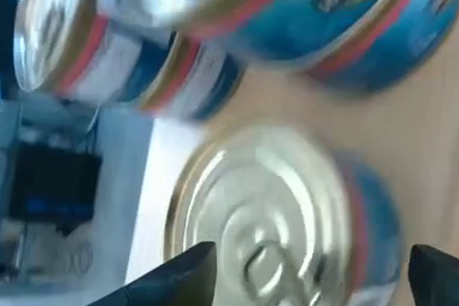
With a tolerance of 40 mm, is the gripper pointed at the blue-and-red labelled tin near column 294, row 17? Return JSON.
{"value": false}
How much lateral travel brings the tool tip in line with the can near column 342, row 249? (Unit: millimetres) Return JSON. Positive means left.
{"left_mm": -7}
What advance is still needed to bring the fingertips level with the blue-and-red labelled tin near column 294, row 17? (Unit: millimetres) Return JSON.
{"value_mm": 15}
